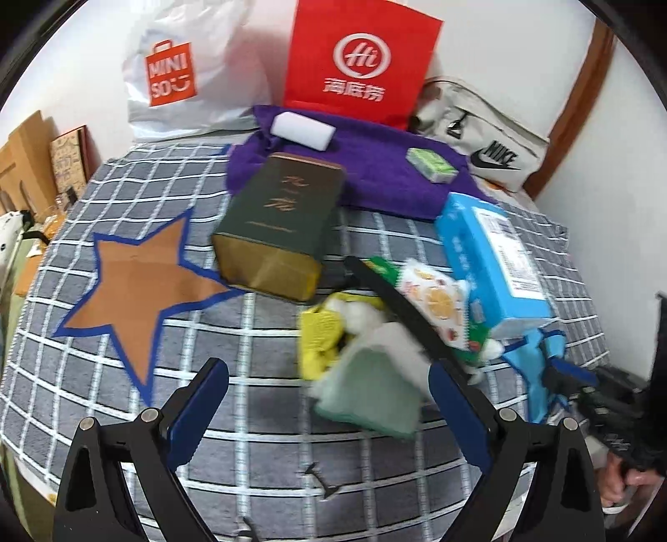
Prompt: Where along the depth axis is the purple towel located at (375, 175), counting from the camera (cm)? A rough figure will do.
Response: 32 centimeters from the camera.

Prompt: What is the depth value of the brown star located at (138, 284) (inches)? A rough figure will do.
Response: 7 inches or so.

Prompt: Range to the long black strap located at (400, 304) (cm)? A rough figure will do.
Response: Depth: 17 centimeters.

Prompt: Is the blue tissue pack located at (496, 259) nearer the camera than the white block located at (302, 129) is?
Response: Yes

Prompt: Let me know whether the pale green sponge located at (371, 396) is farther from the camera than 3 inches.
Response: Yes

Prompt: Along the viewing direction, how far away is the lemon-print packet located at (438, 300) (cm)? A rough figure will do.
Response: Maybe 18 centimeters.

